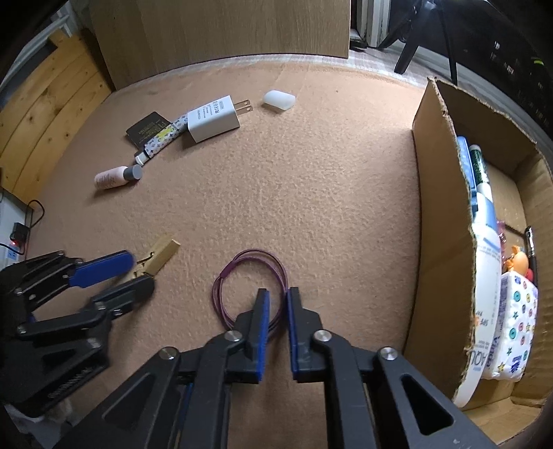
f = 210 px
At what distance from the camera does the patterned tube at (161, 138) appear? roughly 18.2 centimetres
Find the depth of the pink bottle at (116, 177). roughly 16.7 centimetres
From where the camera sits, does the black card at (147, 128) lie nearer than the white charger at (213, 119)? Yes or no? no
Between the cardboard box at (446, 221) and the white case at (279, 100), which is at greater depth? the white case
how far the white charger at (213, 119) from the pink bottle at (116, 177) roughly 11.7 centimetres
Between the patterned tube at (161, 138) and the cardboard box at (446, 221), how far is it? roughly 25.2 centimetres
Estimate how far from the lens point (425, 125) is. roughly 12.2 centimetres
Is the separation between point (103, 218) and the camera under 30 centimetres? Yes or no? yes
